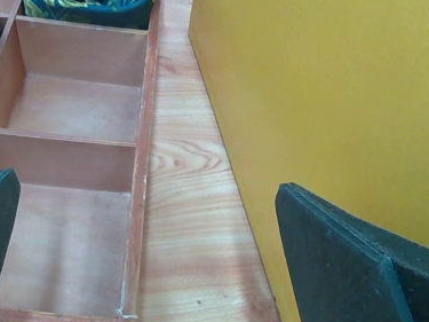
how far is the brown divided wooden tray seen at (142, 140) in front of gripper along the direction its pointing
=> Approx. 0.057 m
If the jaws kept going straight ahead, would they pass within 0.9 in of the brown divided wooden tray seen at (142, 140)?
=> No
